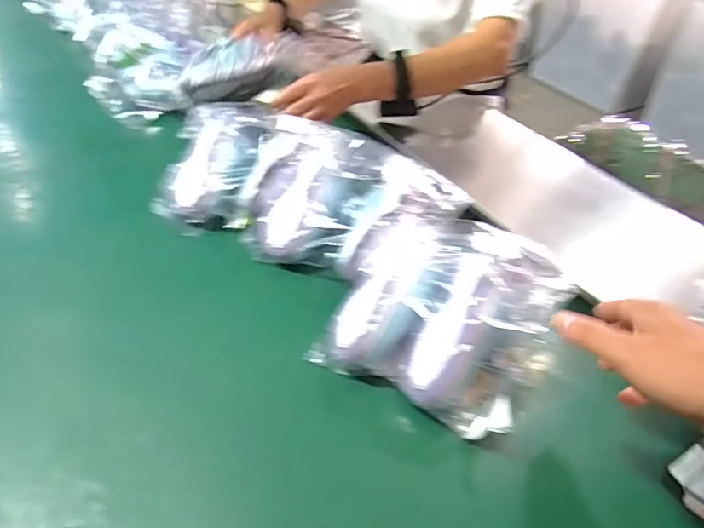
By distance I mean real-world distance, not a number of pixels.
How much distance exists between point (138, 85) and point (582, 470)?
0.882 metres

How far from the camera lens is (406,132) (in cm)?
87.5

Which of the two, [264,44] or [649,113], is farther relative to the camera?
[649,113]

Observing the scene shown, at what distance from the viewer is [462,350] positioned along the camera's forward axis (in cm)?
44.3

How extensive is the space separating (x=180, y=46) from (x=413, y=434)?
2.732 ft

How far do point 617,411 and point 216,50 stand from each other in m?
0.727

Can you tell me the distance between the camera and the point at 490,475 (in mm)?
431

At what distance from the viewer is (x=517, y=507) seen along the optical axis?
1.345 ft

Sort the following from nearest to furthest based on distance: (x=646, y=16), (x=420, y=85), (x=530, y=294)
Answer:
(x=530, y=294)
(x=420, y=85)
(x=646, y=16)

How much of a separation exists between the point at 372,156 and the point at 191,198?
0.237 m

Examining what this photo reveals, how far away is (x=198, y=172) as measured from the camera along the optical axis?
2.160ft

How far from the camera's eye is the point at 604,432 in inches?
18.00

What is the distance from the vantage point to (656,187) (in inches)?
42.44

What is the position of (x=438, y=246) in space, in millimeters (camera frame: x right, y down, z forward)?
(91, -18, 531)

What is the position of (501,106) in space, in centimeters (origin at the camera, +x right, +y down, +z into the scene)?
(31.3, -32.9, 106.0)

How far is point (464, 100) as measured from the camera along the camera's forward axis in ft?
3.395

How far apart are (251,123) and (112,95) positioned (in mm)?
371

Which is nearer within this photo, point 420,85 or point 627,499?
point 627,499

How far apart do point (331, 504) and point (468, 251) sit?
26.1 cm

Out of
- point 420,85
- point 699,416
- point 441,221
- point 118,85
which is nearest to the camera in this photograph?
point 699,416

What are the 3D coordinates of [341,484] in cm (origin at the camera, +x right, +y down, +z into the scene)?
(-0.9, 18.5, 42.4)

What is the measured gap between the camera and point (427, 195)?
0.641m
